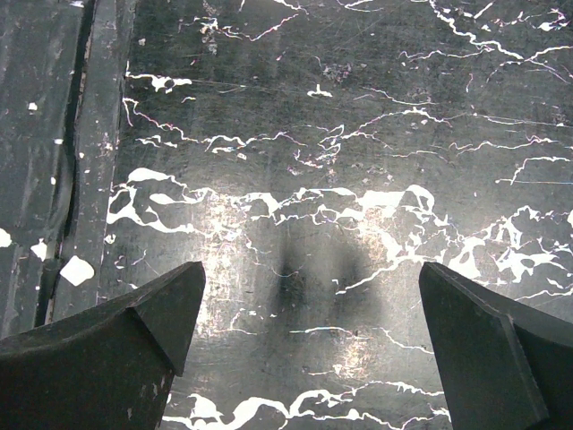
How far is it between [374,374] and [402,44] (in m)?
0.223

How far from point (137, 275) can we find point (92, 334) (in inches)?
7.52

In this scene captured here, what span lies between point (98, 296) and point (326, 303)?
5.96 inches

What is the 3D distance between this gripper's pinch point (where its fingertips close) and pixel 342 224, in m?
0.112

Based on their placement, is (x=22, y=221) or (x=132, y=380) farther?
(x=22, y=221)

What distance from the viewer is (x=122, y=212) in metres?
0.266

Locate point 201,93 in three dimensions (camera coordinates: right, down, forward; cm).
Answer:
(-5.7, -8.2, 26.7)

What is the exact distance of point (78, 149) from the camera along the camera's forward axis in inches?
11.02

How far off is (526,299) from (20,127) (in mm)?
361

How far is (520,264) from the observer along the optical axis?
0.247 metres

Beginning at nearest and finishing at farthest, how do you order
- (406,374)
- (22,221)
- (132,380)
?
(132,380)
(406,374)
(22,221)

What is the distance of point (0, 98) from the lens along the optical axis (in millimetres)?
277

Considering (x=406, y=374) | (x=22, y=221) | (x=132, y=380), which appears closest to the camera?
(x=132, y=380)

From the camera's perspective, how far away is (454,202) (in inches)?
9.93

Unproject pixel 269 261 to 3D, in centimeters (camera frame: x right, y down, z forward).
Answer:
(-1.0, 3.0, 25.8)

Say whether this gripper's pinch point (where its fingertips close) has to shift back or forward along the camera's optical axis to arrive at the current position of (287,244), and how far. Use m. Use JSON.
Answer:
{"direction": "forward", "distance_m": 0.109}

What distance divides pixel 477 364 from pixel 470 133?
0.660 feet

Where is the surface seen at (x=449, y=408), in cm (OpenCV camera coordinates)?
(5.0, 5.9, 11.4)

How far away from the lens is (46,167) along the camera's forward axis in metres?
0.275

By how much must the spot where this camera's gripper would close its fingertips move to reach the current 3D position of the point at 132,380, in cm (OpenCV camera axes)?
(-4.7, 1.9, -5.3)

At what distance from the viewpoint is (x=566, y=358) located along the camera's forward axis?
0.192 feet

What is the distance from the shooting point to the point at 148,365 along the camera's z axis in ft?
0.341

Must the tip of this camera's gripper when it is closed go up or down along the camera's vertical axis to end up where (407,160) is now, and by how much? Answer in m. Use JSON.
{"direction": "up", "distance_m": 0.057}

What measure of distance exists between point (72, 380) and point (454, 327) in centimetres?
9.4

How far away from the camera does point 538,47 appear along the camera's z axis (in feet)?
0.833

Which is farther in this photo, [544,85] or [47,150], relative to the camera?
[47,150]
